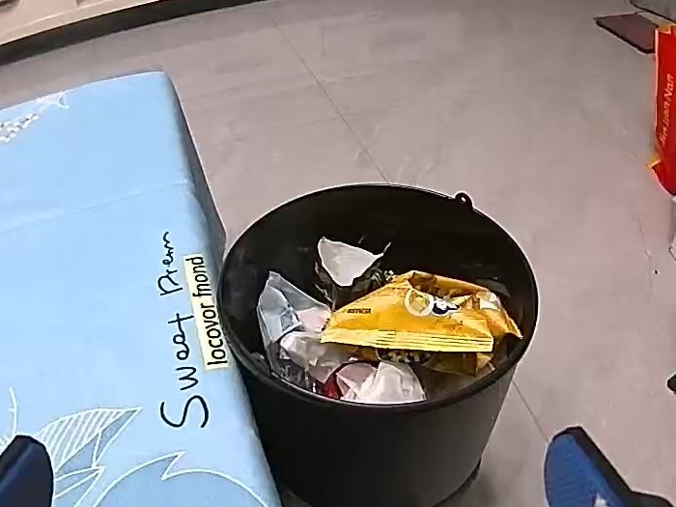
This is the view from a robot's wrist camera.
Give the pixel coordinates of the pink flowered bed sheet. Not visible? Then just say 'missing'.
missing
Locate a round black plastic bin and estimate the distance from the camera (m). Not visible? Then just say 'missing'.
column 380, row 413, 0.329 m
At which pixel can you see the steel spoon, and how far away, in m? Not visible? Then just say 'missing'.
missing
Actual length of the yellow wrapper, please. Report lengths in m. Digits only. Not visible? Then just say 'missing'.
0.117
